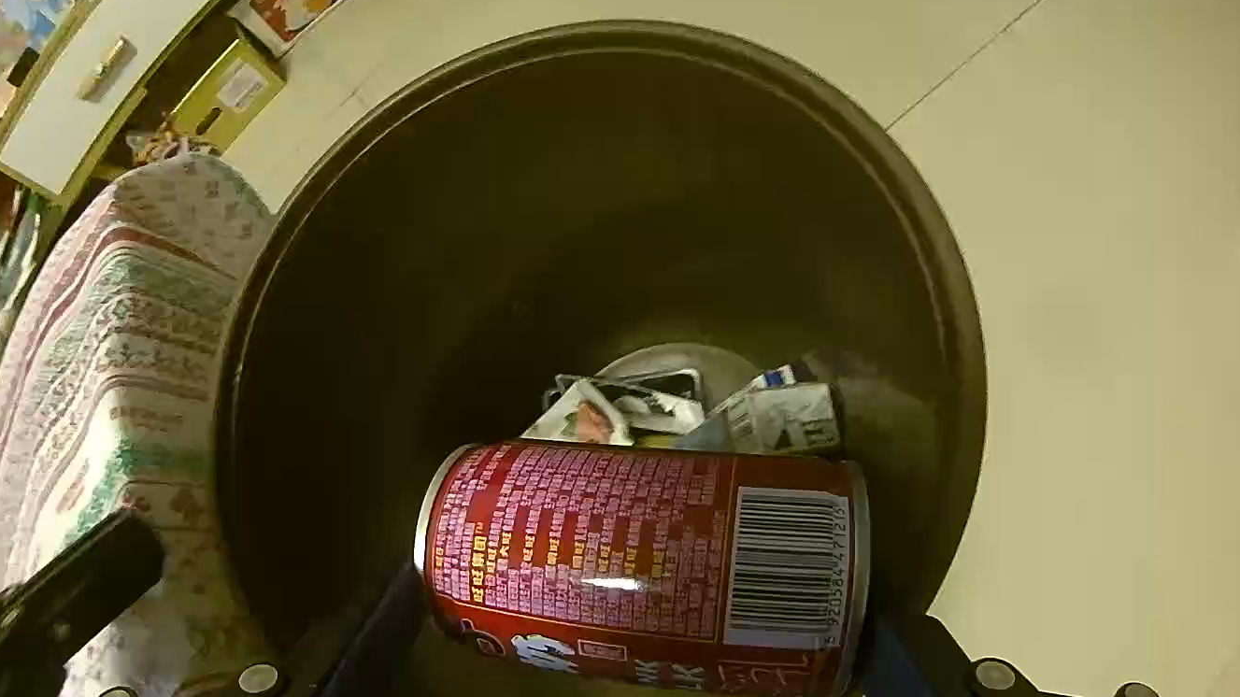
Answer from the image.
Of the red drink can and the dark round trash bin, the one farther from the camera is the dark round trash bin.
To fit around the red drink can, the fingers should spread 46 millimeters.
The straight-line distance between the red drink can at x=714, y=572 and the dark round trash bin at x=574, y=196 is 204 millimeters.
